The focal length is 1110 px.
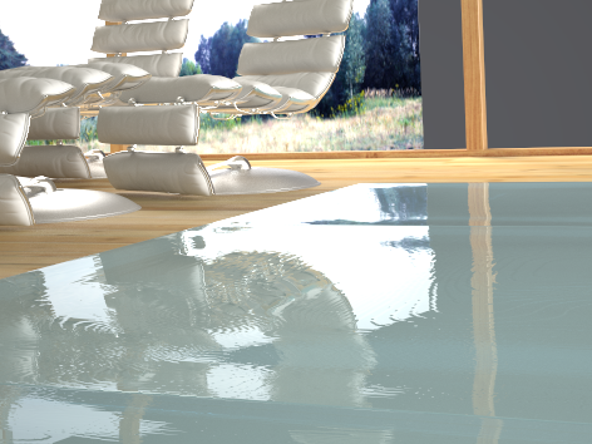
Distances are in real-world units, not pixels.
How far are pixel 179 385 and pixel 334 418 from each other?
0.24m

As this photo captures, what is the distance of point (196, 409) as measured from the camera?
47.7 inches

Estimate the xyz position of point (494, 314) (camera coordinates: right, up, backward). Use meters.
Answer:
(0.29, -0.13, -1.61)

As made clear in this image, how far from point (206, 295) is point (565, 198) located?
4.96 feet

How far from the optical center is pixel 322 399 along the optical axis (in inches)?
48.2

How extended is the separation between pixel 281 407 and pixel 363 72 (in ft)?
13.3

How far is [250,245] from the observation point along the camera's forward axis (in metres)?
2.45

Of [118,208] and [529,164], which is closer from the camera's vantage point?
[118,208]

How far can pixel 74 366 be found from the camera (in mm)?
1433

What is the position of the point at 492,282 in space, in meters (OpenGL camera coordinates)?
(0.33, -0.10, -1.85)

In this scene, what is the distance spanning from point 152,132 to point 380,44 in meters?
1.85

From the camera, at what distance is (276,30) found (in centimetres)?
411

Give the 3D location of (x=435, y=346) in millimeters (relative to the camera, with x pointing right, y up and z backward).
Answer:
(179, -158, -1431)

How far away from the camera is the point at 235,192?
12.0ft

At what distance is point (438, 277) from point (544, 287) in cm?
21

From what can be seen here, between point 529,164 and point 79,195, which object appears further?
point 529,164

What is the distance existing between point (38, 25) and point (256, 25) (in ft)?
61.1

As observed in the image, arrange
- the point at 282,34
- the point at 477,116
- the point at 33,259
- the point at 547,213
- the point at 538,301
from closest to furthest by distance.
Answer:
the point at 538,301 < the point at 33,259 < the point at 547,213 < the point at 282,34 < the point at 477,116

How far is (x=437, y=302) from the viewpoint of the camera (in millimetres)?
1711

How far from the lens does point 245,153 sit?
5441mm

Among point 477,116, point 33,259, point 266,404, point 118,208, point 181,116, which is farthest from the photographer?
point 477,116

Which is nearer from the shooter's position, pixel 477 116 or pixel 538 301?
pixel 538 301

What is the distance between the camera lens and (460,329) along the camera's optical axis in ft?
5.00
